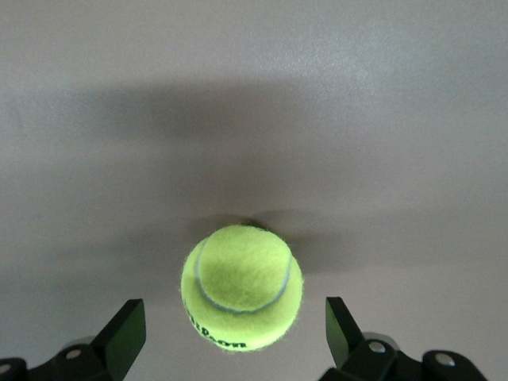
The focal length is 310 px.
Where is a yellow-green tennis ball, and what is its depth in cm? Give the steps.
Position in the image: (242, 285)
Opposite edges: (214, 233), (270, 343)
Size in the image = √((270 - 214)² + (343 - 233)²) = 123 px
Physical size ≈ 6.3 cm
Distance from the camera = focal length · physical size / size in the image = 310 · 6.3 / 123 = 15.9 cm
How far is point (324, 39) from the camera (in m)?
0.165
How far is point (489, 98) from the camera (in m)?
0.172
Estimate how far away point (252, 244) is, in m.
0.159
